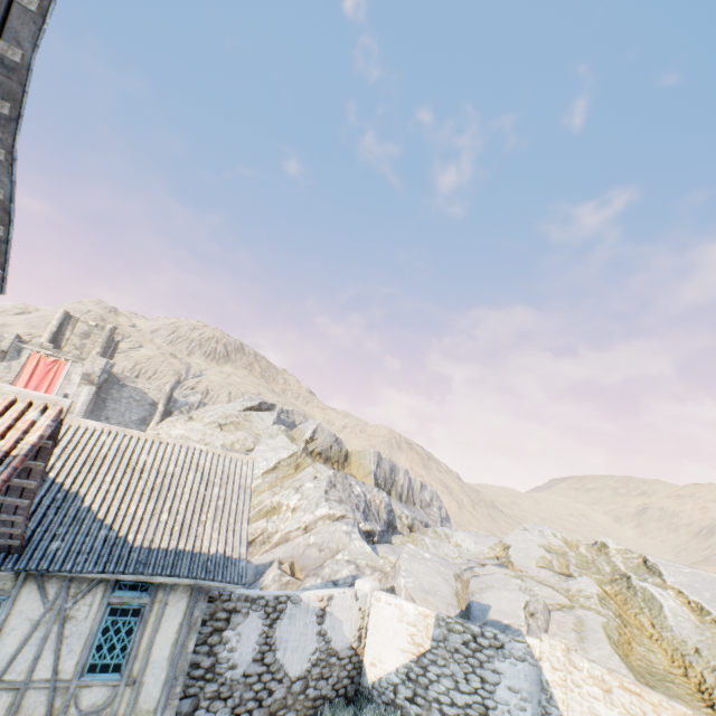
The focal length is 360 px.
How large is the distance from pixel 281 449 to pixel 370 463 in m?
8.49

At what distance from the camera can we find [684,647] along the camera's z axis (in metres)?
11.2

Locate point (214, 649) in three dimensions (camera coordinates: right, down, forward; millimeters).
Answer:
(-3495, 7085, 8703)

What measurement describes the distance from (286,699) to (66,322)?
45595 millimetres

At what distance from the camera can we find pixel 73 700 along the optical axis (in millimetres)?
7043

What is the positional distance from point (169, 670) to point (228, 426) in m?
33.7

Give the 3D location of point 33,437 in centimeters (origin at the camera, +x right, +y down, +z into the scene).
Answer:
(-490, 121, 540)

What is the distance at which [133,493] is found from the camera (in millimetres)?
9008

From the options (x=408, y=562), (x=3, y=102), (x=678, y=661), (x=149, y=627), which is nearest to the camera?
(x=3, y=102)

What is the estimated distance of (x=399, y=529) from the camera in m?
28.4

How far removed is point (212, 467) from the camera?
10773 mm

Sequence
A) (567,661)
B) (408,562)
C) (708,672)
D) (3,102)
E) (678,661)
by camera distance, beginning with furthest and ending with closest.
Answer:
(408,562), (678,661), (708,672), (567,661), (3,102)

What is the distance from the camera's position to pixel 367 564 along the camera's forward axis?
16797 mm

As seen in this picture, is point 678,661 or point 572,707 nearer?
point 572,707

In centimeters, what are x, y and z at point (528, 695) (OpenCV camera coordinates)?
(468, 926, 983)

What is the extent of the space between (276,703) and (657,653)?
12.0 meters

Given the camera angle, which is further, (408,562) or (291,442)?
(291,442)

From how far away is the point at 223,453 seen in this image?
1132cm

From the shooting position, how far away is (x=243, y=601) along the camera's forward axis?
9359 millimetres

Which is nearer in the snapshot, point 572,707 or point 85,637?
point 85,637

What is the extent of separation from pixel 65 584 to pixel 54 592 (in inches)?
8.3

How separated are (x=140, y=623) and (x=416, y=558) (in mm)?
11311

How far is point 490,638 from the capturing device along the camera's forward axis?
1066 cm
